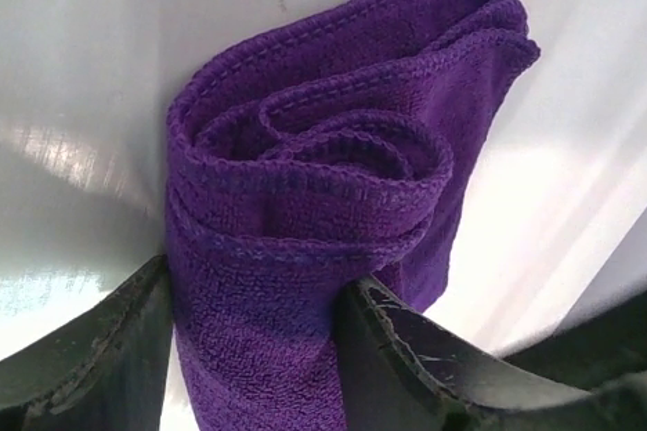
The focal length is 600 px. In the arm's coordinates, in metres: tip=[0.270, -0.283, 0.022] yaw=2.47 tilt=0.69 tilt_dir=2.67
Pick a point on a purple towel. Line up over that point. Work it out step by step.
Purple towel: at (329, 120)
Going straight down, the gripper lands at: (255, 257)
Gap right in the image ≈ 0.024 m
Gap up in the image ≈ 0.029 m
Image right, in the arm's axes = (cos(yaw), sin(yaw)) = (cos(2.47), sin(2.47)) = (-0.783, 0.622)
Image up, in the arm's axes = (-sin(yaw), cos(yaw)) = (-0.622, -0.783)
Move = gap right * image right + gap up * image up = 0.024 * (-0.783, 0.622) + 0.029 * (-0.622, -0.783) = (-0.037, -0.008) m
Target = tip + move = (0.270, -0.283) + (-0.037, -0.008) = (0.233, -0.291) m
Length of the move = sqrt((-0.037)^2 + (-0.008)^2) = 0.038 m
Lined up before moving (within 0.02 m)? 0.038 >= 0.02, so no
